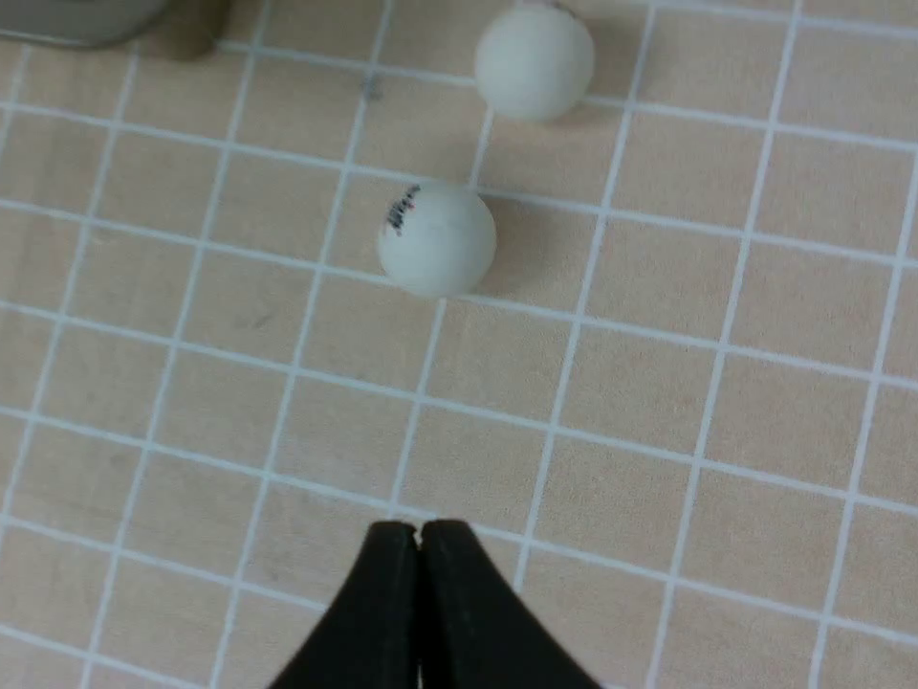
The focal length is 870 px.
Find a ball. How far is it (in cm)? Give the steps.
Pixel: (435, 235)
Endpoints: (378, 240), (495, 240)
Size in pixels = 495 - 378 = 117 px
Actual size: about 3.9 cm
Depth = focal length * actual size / size in pixels = 870 * 3.9 / 117 = 29.0 cm
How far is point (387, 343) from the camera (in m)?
0.315
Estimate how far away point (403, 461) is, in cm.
30.9
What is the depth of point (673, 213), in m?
0.303
